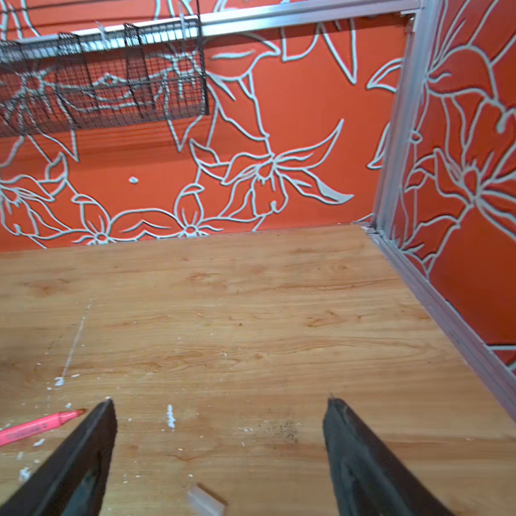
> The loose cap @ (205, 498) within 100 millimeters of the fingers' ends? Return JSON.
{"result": false}
